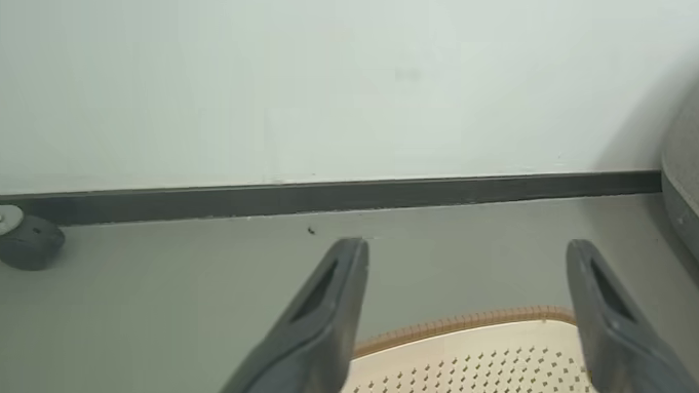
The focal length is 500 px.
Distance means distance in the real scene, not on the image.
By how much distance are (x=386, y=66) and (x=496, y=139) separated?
18.0 centimetres

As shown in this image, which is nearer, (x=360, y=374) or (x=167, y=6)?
(x=360, y=374)

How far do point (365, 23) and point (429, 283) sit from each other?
0.30 m

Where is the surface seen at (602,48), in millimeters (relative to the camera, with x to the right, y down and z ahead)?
(301, -181, 562)

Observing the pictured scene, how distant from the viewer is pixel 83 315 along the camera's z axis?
1.893 ft

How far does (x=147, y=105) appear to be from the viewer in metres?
0.58

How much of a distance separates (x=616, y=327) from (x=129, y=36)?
21.62 inches

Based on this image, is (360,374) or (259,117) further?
(259,117)

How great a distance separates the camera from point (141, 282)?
1.994 ft

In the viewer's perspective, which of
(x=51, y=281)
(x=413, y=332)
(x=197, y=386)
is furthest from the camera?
(x=51, y=281)

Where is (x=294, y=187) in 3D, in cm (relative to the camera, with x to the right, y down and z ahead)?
(-6.6, -1.1, 66.5)

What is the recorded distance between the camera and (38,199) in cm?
64.4

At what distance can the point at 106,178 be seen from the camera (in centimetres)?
63.7

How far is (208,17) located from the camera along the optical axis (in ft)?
1.72

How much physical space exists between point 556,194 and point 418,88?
0.936 ft

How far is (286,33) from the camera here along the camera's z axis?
0.54 metres

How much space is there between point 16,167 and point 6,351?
0.20 meters

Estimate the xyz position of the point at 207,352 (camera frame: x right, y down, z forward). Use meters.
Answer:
(-0.143, 0.162, 0.542)

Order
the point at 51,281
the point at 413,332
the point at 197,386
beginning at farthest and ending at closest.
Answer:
1. the point at 51,281
2. the point at 197,386
3. the point at 413,332

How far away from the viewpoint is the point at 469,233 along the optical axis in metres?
0.67

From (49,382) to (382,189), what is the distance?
0.41 m

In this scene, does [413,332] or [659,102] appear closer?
[413,332]

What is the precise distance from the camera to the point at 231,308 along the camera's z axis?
0.58 meters
